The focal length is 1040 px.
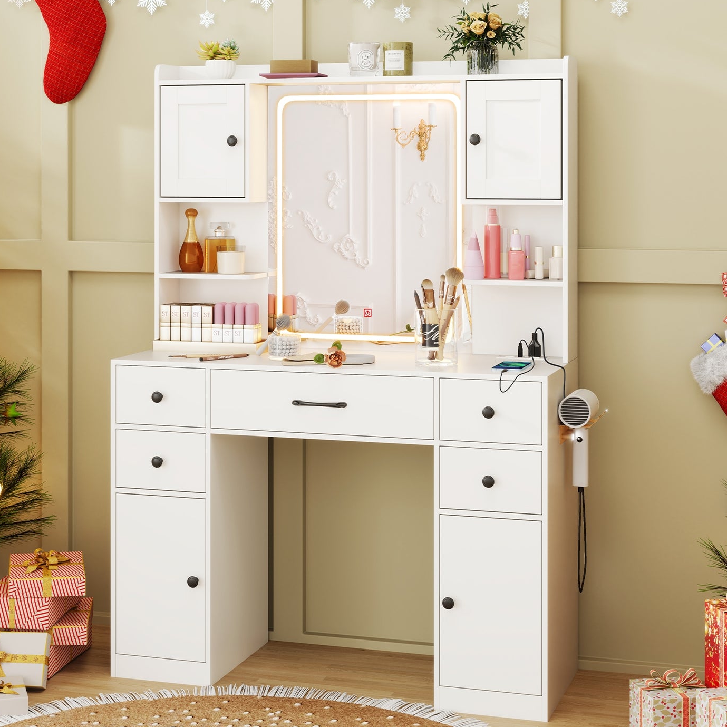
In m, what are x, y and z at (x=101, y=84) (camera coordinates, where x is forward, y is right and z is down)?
(3.45, -0.87, -0.93)

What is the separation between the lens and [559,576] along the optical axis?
115 inches

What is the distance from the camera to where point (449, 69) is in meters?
3.13

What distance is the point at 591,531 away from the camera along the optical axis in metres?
3.19

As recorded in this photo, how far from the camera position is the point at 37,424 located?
362cm

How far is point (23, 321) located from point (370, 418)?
147 centimetres

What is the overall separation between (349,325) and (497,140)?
74cm

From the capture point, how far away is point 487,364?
2967mm

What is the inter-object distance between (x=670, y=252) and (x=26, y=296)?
2152 millimetres

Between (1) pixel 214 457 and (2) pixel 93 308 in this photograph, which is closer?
(1) pixel 214 457

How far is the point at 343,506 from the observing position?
337cm

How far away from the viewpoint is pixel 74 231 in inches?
139

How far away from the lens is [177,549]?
9.91ft

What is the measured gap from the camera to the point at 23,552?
11.9ft

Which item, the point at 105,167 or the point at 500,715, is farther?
the point at 105,167

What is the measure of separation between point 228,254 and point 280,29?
728 millimetres

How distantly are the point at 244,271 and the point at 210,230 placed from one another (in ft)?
0.63

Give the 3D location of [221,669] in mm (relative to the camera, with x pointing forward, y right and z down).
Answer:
(3105, -425, 916)

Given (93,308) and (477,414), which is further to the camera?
(93,308)

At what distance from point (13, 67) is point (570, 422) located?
7.28 feet

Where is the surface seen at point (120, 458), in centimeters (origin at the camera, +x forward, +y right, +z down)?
(305, -71, 28)
